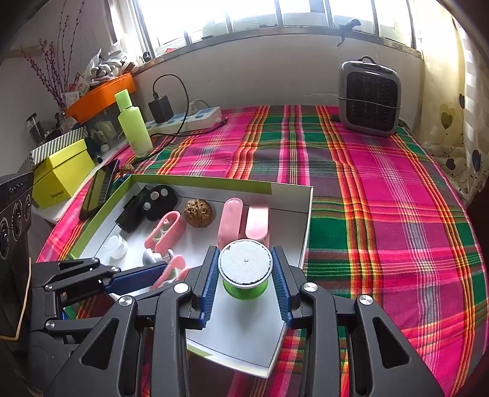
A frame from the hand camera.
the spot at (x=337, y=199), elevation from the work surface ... 0 millimetres.
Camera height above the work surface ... 144 millimetres.
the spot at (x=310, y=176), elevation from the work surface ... 0 millimetres.
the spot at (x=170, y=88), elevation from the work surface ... 90 millimetres.
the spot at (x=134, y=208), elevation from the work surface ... 19 millimetres.
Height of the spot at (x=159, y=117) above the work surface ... 43 millimetres.
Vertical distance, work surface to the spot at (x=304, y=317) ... 62 millimetres.
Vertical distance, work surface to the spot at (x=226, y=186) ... 27 millimetres.
